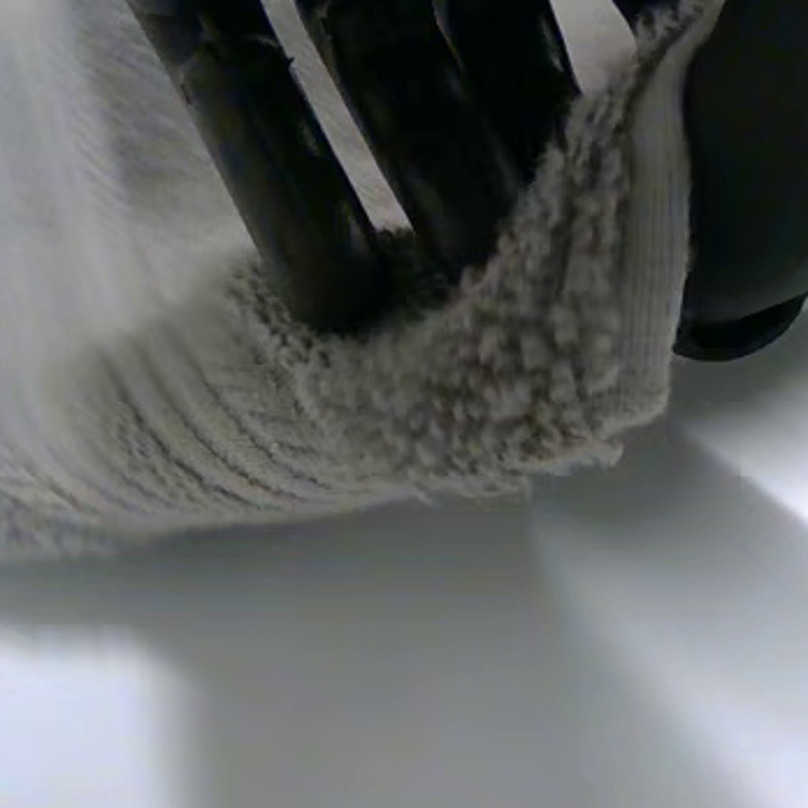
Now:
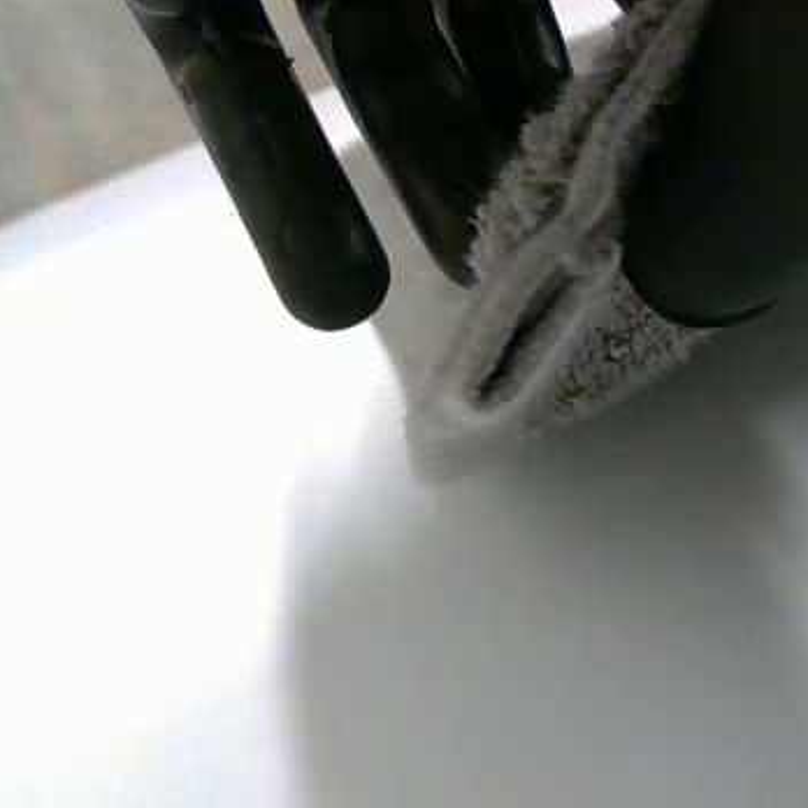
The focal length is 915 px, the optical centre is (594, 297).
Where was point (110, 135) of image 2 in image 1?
out of view
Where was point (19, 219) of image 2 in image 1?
out of view
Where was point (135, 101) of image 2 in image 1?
out of view
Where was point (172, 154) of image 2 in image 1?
out of view
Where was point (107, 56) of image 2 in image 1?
out of view
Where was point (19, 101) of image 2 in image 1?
out of view
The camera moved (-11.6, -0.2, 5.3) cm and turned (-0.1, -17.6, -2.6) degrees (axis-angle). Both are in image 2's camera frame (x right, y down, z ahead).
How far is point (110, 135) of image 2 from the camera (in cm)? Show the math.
In image 1: out of view, so can't triangulate
Depth by eye ≈ 61.9 cm
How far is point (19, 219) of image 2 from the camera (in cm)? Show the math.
In image 1: out of view, so can't triangulate
Depth by eye ≈ 61.3 cm
